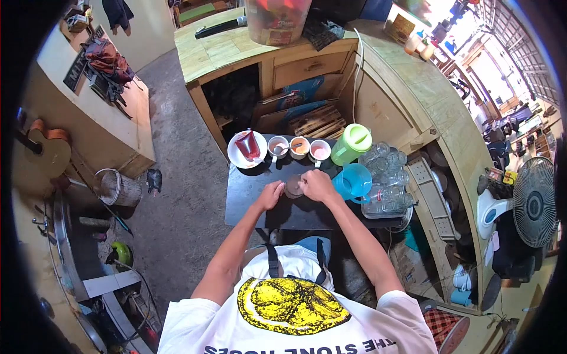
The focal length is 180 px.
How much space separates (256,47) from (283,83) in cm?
23.0

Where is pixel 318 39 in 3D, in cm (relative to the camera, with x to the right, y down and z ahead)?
(11.2, -56.5, 57.6)

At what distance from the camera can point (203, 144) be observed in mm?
1441

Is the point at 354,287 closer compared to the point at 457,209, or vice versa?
the point at 457,209

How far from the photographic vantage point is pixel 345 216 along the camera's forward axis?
1.450 ft

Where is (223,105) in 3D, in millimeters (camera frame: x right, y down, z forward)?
(-310, -336, 753)

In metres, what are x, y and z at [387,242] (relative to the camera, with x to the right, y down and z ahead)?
(0.777, 0.523, 1.251)

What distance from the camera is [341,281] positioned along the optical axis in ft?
4.528

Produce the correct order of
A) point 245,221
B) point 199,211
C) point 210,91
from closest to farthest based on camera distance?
point 245,221, point 210,91, point 199,211

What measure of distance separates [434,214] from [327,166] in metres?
0.696

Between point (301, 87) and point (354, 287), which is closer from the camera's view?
point (301, 87)

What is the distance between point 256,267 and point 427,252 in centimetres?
160.9

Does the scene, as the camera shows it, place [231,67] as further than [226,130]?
No

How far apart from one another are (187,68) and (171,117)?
52.47 inches

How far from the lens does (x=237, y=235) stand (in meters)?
0.425

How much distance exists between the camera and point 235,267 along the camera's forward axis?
1.237ft

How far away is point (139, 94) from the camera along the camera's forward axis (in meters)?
1.187

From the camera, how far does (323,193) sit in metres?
0.483

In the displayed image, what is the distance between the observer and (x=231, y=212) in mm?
676

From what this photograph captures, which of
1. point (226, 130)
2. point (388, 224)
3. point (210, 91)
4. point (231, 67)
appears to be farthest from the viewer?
point (226, 130)

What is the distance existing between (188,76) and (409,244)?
1.821 m

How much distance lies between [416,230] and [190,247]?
1.865 m

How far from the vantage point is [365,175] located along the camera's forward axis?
0.591 m
